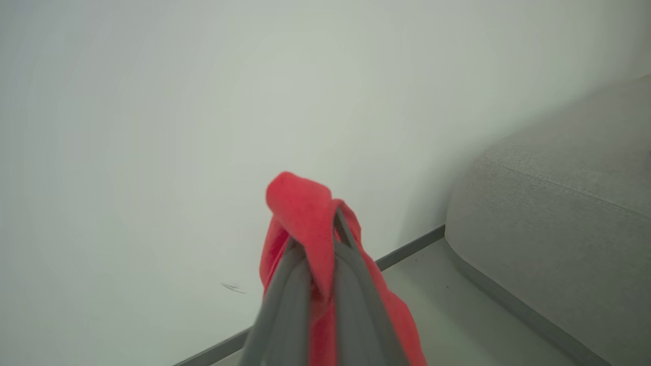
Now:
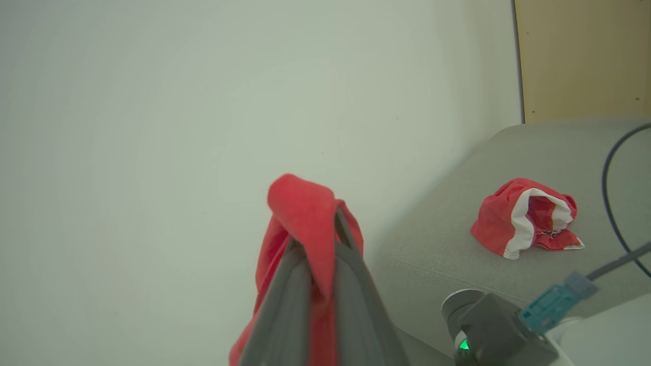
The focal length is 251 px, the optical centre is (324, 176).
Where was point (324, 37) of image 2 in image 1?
out of view
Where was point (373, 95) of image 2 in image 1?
out of view
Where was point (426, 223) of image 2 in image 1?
[565, 134]
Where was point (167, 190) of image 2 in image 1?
out of view
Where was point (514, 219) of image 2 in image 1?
out of view
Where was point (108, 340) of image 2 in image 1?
[112, 147]
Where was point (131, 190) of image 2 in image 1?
out of view
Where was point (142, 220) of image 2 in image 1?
out of view
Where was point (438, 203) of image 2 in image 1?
[578, 118]
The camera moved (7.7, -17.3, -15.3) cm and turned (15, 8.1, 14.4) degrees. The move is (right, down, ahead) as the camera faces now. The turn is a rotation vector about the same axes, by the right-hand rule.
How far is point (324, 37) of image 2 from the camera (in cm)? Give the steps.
Match in image 1: out of view, so can't triangulate
Depth by eye ≈ 62.7 cm
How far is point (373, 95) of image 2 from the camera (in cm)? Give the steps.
Match in image 1: out of view, so can't triangulate
Depth by eye ≈ 74.9 cm
